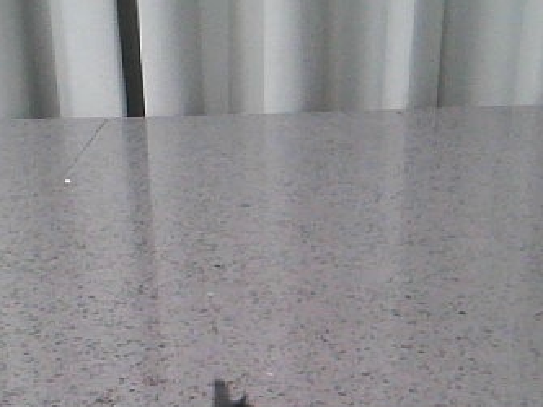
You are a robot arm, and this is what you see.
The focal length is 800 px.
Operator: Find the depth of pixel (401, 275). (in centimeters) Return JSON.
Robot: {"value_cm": 41.1}
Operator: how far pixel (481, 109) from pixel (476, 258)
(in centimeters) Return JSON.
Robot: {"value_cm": 35.7}
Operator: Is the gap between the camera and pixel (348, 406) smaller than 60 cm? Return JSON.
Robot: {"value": true}
